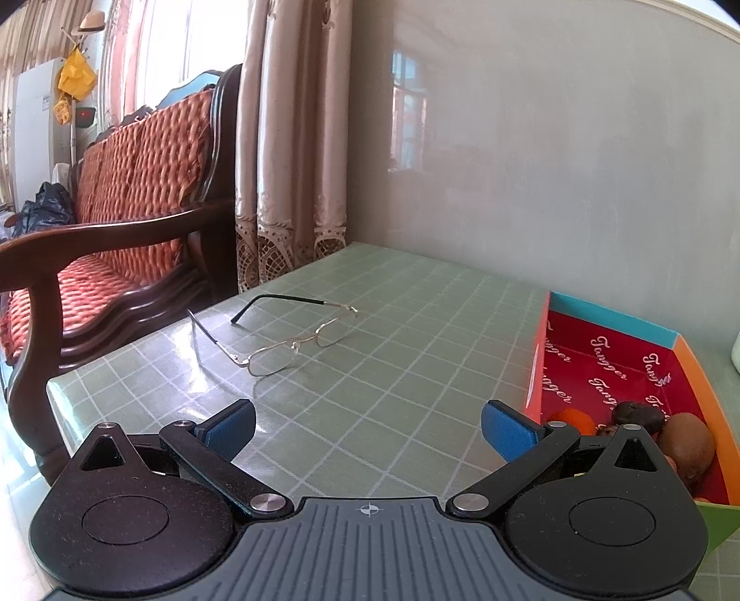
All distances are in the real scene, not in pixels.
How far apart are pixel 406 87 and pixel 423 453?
0.580m

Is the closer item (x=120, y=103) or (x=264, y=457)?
(x=264, y=457)

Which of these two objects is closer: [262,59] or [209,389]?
[209,389]

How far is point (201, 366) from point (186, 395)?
0.039 meters

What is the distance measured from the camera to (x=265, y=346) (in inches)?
12.08

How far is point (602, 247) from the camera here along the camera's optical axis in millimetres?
439

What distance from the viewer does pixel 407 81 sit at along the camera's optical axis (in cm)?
50.3

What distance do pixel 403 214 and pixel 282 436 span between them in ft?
1.616

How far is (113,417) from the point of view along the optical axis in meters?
0.201

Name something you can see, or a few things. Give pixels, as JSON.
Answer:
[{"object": "brown oval fruit", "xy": [687, 439]}, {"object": "wooden armchair", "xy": [120, 222]}]

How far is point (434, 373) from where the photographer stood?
0.941ft

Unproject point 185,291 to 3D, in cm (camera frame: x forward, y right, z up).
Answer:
(66.5, -39.4, 6.0)

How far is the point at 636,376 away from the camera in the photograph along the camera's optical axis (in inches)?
11.25

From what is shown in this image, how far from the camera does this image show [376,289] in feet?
1.432

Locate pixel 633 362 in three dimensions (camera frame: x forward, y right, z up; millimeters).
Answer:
(293, 285, -46)

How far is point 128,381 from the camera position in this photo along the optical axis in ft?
0.787

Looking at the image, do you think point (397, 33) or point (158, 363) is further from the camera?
point (397, 33)
